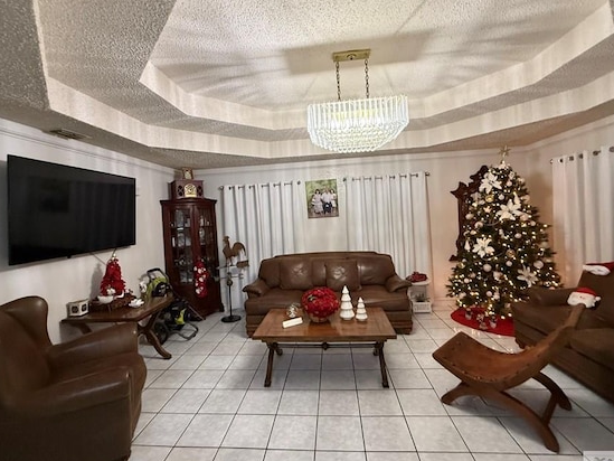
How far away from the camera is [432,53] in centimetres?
241

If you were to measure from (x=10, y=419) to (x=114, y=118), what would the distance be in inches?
90.3

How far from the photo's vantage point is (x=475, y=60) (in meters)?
2.55

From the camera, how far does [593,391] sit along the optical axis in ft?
7.54

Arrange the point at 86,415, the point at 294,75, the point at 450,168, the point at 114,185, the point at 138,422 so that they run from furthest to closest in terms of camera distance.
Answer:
the point at 450,168 → the point at 114,185 → the point at 294,75 → the point at 138,422 → the point at 86,415

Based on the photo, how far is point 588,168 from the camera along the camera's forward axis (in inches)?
128

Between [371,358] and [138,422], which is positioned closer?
[138,422]

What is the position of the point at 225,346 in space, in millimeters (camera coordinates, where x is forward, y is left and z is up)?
(3568, 935, -1321)

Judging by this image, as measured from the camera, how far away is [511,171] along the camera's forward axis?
12.2ft

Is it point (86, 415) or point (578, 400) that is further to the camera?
point (578, 400)

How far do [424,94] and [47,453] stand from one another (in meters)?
4.14

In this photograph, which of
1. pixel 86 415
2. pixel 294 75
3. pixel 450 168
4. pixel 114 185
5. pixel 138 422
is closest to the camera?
pixel 86 415

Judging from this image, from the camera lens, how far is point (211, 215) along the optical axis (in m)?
4.87

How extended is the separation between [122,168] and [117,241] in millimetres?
918

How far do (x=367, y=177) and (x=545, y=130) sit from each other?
2210 mm

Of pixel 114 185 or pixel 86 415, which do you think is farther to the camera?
pixel 114 185

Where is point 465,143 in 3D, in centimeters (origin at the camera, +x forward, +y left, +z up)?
(405, -212, 117)

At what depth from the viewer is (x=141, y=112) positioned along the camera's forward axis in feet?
9.31

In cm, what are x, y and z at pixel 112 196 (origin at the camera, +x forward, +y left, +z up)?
(329, 208, 37)

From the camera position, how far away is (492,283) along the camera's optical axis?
362 cm

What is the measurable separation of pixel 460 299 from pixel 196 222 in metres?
3.72

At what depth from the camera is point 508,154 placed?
4.45 meters

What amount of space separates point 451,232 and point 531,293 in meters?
1.77
